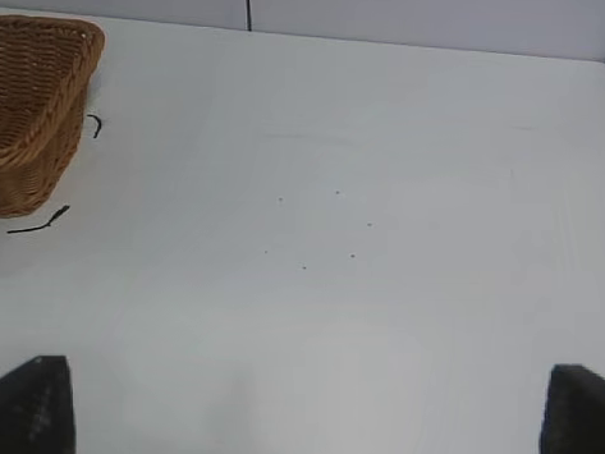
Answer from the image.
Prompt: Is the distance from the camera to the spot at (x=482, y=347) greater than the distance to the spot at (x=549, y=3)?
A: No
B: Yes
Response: A

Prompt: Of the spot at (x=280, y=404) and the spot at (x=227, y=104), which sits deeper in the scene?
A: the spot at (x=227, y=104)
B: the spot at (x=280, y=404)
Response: A

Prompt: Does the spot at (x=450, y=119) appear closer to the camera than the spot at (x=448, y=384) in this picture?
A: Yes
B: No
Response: B

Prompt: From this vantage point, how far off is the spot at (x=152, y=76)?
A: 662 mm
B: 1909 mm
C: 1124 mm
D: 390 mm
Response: A

